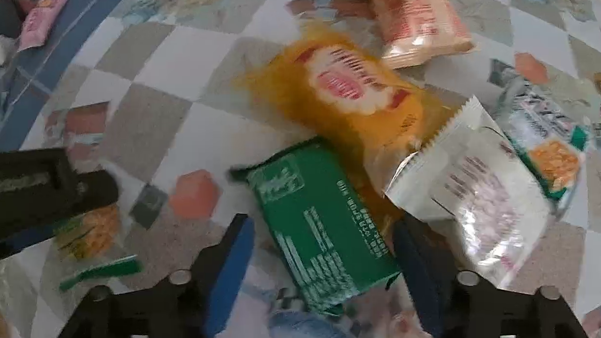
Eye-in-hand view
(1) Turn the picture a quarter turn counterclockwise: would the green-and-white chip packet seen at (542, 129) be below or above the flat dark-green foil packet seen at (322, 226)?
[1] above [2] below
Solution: 1
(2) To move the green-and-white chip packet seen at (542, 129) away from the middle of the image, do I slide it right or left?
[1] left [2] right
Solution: 2
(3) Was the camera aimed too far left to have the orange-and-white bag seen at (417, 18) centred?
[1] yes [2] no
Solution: 1
